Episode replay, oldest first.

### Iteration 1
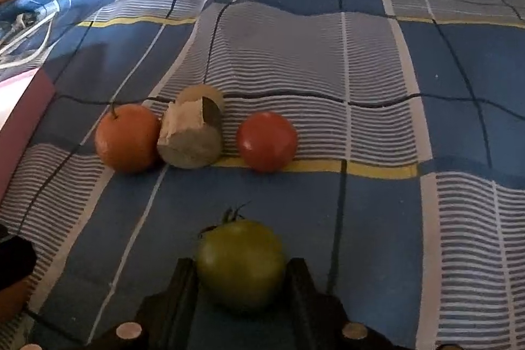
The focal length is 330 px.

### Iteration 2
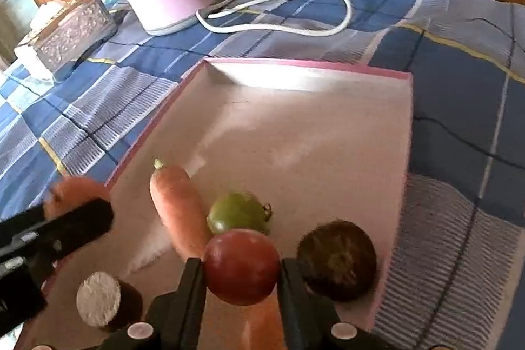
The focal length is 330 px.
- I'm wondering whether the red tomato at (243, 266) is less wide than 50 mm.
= yes
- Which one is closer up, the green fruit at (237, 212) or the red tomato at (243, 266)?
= red tomato
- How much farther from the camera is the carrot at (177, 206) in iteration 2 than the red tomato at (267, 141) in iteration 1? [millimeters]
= 49
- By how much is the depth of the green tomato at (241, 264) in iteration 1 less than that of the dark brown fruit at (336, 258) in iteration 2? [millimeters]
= 50
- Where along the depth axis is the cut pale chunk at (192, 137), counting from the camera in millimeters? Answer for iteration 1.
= 157
